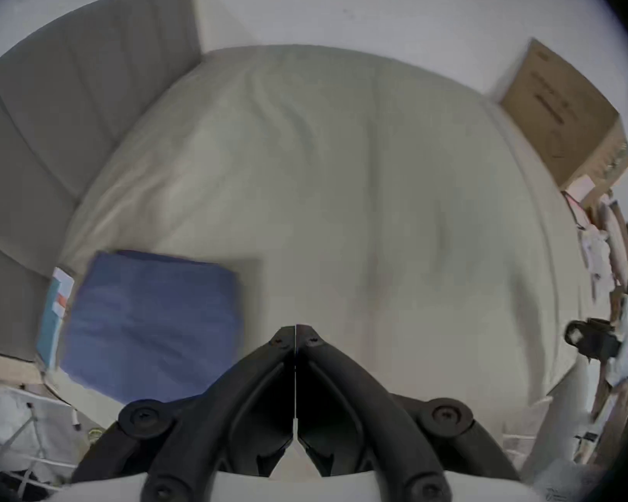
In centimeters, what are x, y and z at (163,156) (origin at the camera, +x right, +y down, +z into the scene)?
(-26.4, -16.5, 30.2)

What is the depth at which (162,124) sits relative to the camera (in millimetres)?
340

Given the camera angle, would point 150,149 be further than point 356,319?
Yes

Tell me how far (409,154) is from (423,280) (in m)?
0.24

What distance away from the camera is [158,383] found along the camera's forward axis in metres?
0.18

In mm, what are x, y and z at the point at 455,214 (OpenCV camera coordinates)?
(241, -57, 320)

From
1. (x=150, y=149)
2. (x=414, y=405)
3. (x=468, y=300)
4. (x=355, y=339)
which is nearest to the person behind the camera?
(x=414, y=405)

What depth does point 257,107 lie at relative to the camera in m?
0.37

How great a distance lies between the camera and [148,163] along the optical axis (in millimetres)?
294

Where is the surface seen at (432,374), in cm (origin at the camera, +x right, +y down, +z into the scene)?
(14.8, 15.3, 22.0)

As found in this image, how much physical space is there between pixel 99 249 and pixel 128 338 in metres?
0.15

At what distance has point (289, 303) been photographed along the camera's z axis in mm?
237

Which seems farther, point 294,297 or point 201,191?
point 201,191

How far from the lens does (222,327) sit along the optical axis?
8.48 inches

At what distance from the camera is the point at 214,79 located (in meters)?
0.44

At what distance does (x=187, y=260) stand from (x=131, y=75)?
50.1cm

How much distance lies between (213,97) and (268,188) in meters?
0.33

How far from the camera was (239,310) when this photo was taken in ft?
0.74

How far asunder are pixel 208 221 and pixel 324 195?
0.531 ft

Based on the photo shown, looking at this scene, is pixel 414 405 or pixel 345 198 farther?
pixel 345 198

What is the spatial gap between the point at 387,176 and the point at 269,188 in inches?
7.40

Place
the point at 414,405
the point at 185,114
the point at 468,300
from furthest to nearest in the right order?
the point at 185,114
the point at 468,300
the point at 414,405

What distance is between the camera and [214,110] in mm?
365
